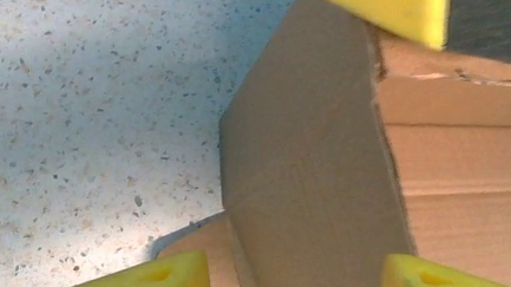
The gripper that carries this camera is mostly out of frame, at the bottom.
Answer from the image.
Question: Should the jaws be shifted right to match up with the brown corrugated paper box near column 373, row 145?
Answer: yep

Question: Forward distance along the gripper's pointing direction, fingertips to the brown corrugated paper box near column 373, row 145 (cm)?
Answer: approx. 3.6 cm

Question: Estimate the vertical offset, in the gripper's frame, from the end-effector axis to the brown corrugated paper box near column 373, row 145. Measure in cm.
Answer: 1.0 cm up

